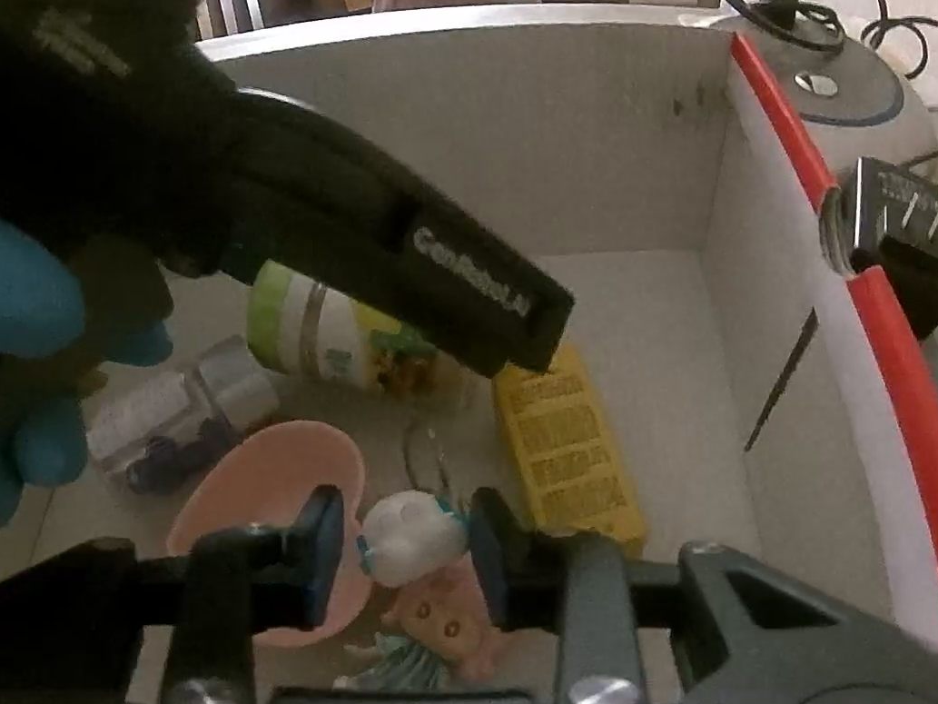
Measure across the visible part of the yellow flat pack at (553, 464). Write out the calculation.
Actual size ≈ 3.1 cm
Opposite edges: (519, 478), (615, 441)
Size in the image = √((615 − 519)² + (478 − 441)²) = 103 px
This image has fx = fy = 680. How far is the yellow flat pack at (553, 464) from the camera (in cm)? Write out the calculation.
Depth = focal length × actual size / size in the image = 680 × 3.1 / 103 = 20.5 cm
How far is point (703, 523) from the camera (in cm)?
20.6
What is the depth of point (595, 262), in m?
0.28
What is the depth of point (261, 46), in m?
0.23
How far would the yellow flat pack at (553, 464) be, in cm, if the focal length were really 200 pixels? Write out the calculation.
Depth = focal length × actual size / size in the image = 200 × 3.1 / 103 = 6.0 cm
